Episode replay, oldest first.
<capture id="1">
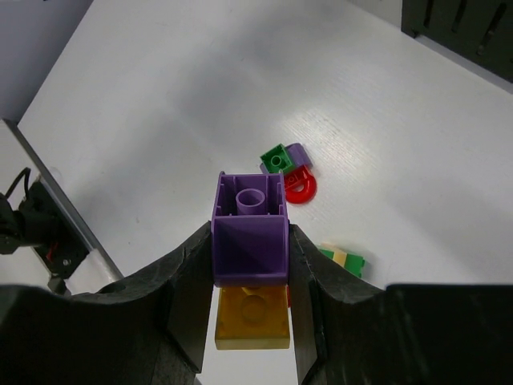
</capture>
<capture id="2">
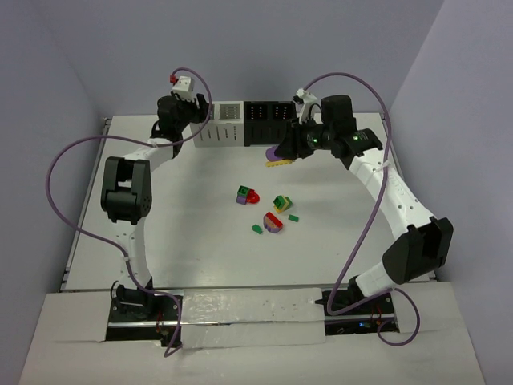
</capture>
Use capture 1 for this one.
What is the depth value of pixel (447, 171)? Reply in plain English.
It's roughly 35.0 cm from the lens.
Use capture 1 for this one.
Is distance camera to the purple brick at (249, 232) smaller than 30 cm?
yes
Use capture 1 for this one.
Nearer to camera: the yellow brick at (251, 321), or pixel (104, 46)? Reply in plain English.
It's the yellow brick at (251, 321).
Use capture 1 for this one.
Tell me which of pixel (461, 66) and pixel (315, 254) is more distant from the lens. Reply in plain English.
It would be pixel (461, 66).
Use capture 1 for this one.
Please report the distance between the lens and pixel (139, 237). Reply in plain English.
Its depth is about 50.6 cm.
